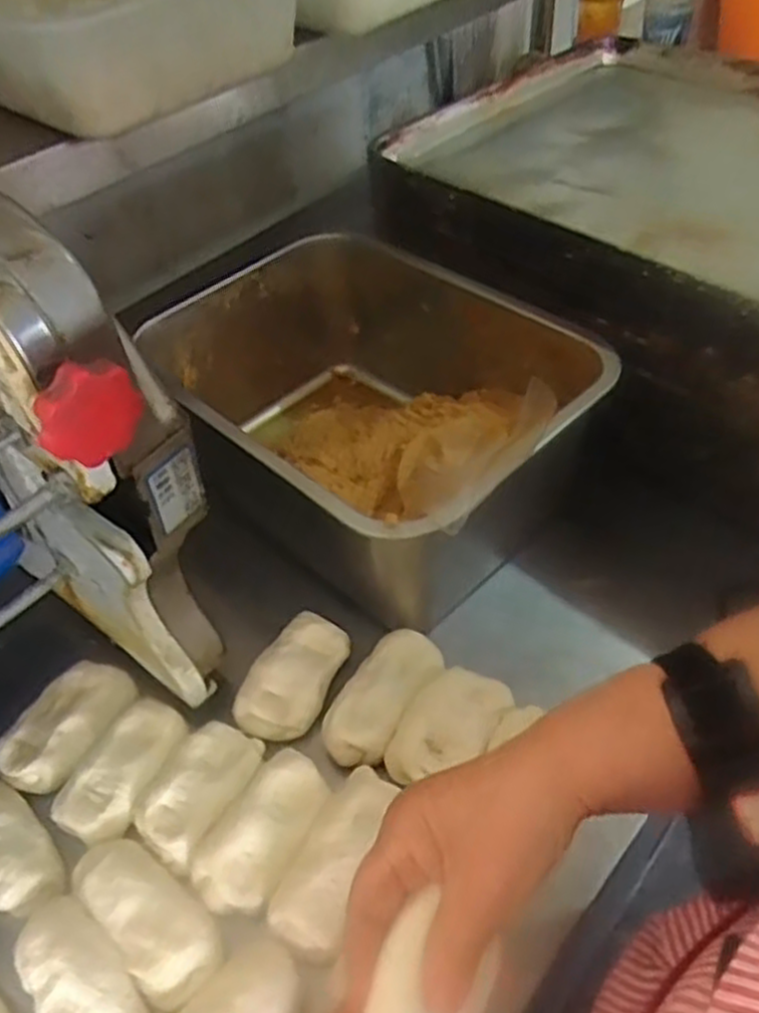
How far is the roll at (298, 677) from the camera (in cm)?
56.7
